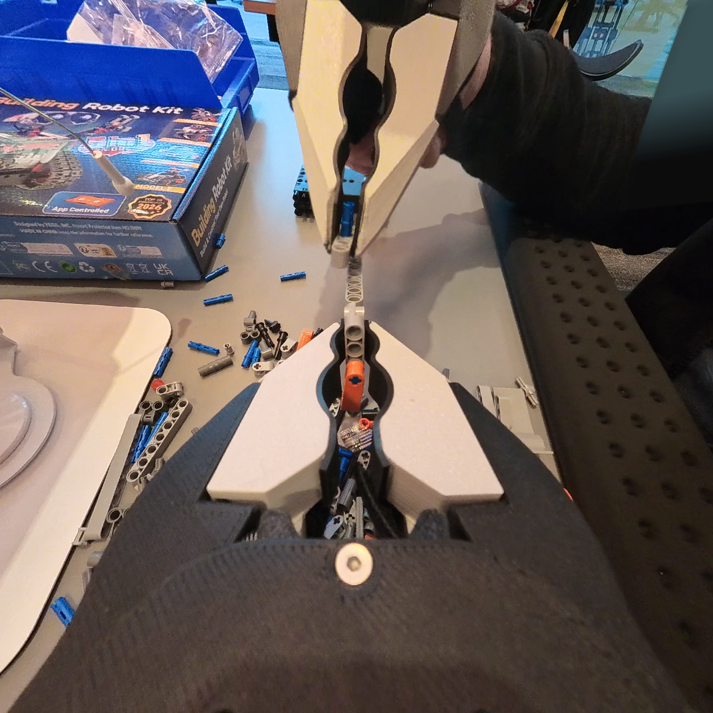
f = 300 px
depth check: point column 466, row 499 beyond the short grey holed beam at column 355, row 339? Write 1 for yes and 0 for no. 0
